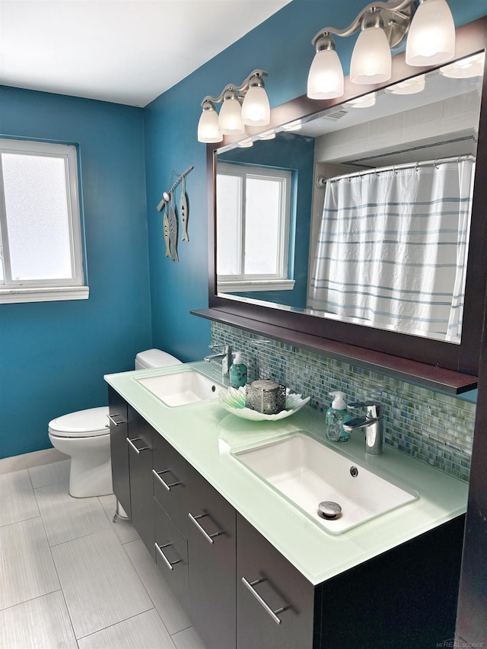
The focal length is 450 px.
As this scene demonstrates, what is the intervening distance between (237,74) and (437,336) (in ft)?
5.00

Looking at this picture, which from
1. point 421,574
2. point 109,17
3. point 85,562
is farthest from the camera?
point 85,562

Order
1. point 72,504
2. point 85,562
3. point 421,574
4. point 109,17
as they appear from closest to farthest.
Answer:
1. point 421,574
2. point 109,17
3. point 85,562
4. point 72,504

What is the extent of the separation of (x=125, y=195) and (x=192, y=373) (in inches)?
57.8

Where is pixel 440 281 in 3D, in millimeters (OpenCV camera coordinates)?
(521, -115, 1188)

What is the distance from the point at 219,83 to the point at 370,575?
2.11 m

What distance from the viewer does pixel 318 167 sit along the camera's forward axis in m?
1.57

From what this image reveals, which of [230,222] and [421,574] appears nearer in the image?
[421,574]

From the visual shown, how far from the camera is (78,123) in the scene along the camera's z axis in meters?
2.83

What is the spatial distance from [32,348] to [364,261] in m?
2.32

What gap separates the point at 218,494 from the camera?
49.1 inches

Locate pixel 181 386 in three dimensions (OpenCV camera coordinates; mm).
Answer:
(-317, 315, 2295)

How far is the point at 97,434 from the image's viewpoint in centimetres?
248

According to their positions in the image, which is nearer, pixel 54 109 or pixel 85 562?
pixel 85 562

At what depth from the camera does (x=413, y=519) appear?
1.07 m

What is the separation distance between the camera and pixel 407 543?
39.7 inches

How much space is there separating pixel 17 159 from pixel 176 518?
94.0 inches

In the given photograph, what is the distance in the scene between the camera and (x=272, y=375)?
6.48ft

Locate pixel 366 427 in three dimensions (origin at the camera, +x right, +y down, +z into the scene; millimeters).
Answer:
(382, 322, 1396)

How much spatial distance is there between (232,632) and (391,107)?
5.10 ft

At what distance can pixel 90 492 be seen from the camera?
265 centimetres

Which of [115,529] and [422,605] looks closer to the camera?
[422,605]

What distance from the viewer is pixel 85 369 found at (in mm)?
3102
